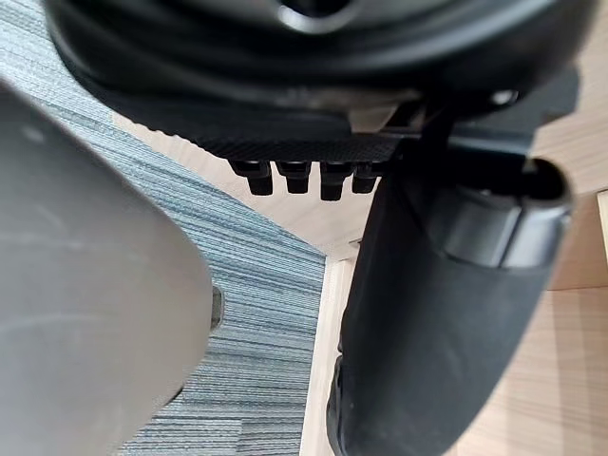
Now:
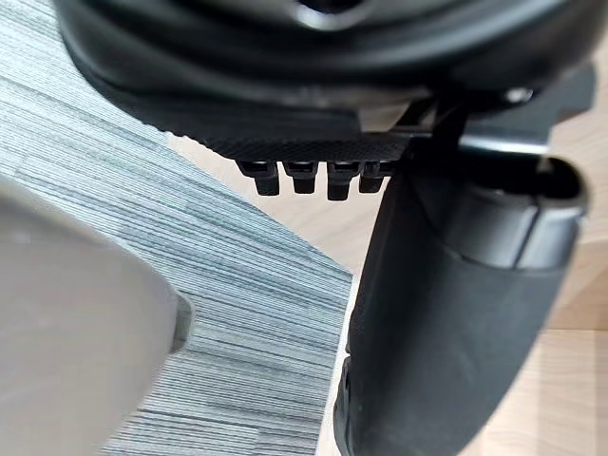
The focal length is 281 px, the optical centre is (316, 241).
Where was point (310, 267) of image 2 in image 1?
[281, 251]
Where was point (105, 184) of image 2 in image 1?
hidden
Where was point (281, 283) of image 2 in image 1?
[253, 269]
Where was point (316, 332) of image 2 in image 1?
[293, 317]
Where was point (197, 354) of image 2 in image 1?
hidden
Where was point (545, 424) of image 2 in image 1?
[515, 379]
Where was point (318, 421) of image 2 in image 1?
[302, 404]
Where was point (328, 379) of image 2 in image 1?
[308, 362]
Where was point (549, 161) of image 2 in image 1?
on the gripper
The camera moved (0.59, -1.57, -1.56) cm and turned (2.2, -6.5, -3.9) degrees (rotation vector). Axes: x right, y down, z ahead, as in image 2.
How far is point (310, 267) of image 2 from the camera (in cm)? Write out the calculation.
In image 1: (281, 251)
Lens distortion: small
With the camera's turn undone = (281, 251) rotated by (-2.2, 6.5, 3.9) degrees = (312, 260)
Parallax in y = 260 − 267 = -7 px, too small to triangulate
Depth by eye ≈ 58.5 cm
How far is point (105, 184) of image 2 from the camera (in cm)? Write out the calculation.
In image 1: hidden, so can't triangulate
Depth by eye ≈ 45.9 cm
